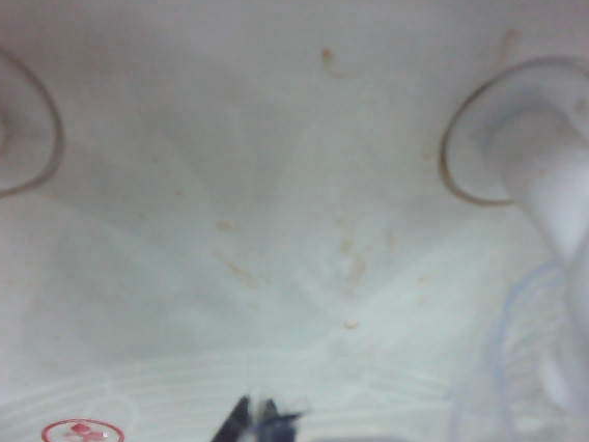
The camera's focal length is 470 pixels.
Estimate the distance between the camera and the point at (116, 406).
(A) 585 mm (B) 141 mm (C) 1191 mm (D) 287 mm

B

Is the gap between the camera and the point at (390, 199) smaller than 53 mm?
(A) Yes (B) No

B

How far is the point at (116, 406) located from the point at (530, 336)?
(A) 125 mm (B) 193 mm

A

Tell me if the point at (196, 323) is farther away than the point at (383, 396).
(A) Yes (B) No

B

